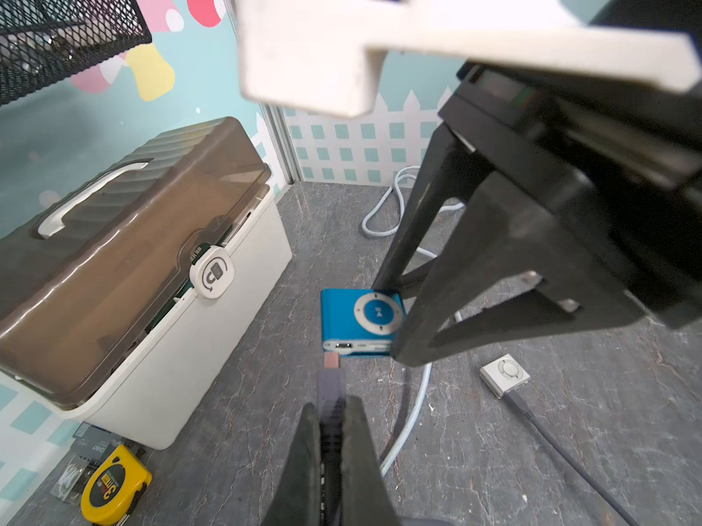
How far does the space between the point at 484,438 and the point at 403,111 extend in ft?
1.614

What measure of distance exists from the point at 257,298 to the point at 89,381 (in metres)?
0.217

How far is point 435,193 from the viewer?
0.390ft

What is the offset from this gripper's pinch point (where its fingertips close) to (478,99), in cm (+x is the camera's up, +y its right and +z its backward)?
(10.0, 5.0, -0.5)

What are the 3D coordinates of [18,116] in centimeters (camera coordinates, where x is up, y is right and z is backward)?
(15.2, -37.1, -29.3)

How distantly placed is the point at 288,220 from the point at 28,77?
16.53 inches

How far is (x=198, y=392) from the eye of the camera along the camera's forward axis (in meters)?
0.351

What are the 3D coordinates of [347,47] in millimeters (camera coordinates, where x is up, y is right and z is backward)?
(37, -1, -53)

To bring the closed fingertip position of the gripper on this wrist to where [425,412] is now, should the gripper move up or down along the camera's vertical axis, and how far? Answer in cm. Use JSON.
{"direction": "down", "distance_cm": 10.0}

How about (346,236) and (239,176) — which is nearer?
(239,176)

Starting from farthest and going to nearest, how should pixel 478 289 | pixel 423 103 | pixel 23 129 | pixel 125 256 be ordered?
1. pixel 423 103
2. pixel 23 129
3. pixel 125 256
4. pixel 478 289

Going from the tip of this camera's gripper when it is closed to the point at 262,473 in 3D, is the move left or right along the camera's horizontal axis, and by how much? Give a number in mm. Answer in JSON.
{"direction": "left", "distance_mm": 86}

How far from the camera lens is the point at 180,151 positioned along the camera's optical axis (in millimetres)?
319

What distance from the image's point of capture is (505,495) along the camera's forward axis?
10.65 inches

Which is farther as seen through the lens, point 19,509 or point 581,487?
point 19,509

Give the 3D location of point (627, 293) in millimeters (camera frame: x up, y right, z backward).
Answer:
(-7, 70, -81)

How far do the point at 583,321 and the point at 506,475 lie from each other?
249 mm

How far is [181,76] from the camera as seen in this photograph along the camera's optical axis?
17.74 inches

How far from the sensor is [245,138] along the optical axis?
36.7 centimetres

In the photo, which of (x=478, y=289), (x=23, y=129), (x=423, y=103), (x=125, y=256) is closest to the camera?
(x=478, y=289)

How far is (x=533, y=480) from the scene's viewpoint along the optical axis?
0.905 feet

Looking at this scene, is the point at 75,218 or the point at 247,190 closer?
the point at 75,218

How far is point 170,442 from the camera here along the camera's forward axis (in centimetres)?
32.7

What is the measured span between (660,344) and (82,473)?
636 millimetres

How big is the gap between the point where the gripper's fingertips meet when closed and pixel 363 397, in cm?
26.3

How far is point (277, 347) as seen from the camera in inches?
15.72

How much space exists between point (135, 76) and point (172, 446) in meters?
0.466
